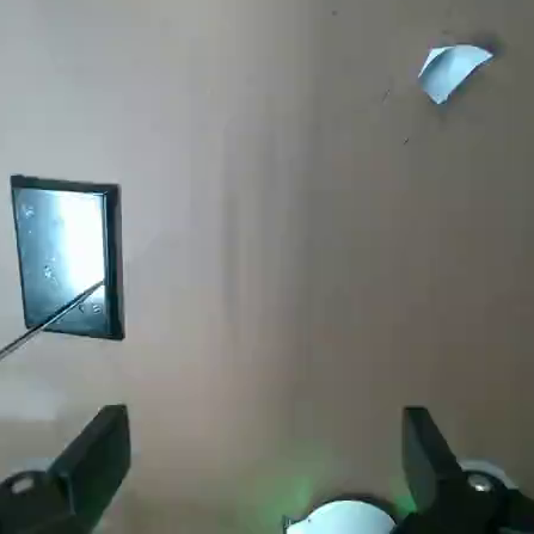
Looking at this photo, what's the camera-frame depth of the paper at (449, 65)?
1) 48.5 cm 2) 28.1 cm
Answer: 1
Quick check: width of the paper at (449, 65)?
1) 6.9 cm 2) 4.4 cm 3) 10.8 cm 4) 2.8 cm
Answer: 2
